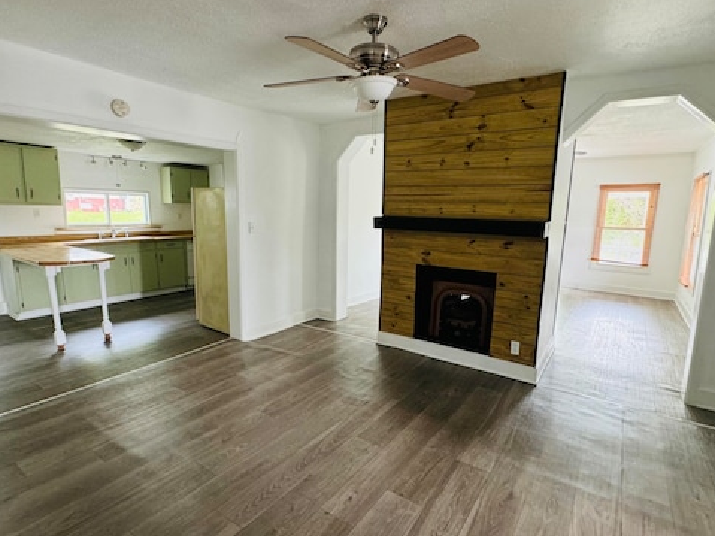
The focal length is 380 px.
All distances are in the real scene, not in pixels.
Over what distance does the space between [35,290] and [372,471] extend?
522 cm

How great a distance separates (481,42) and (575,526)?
108 inches

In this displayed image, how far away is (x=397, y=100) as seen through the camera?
372cm

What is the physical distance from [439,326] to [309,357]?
4.48 feet

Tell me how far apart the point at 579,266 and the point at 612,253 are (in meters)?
0.59

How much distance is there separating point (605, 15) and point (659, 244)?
20.5ft

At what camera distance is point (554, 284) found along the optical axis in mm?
3692

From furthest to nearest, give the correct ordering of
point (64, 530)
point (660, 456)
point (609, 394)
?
point (609, 394)
point (660, 456)
point (64, 530)

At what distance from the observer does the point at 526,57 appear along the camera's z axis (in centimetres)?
262

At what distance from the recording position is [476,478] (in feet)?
6.94

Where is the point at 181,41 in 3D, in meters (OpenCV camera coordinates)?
(-1.12, -1.44, 2.40)

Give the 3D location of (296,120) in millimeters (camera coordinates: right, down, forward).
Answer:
(-731, -1766, 4523)

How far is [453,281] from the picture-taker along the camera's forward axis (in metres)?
3.70

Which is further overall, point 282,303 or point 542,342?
point 282,303

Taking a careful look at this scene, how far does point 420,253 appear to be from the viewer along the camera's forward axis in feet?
12.5

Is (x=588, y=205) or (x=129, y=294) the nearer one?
(x=129, y=294)

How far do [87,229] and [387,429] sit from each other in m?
5.82

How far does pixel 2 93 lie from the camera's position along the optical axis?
2.41 m

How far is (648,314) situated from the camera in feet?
18.5

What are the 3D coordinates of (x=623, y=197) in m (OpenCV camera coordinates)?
(4.94, -1.30, 7.02)

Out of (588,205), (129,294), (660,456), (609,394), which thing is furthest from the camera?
(588,205)

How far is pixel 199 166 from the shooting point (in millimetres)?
6946

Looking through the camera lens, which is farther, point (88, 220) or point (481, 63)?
point (88, 220)
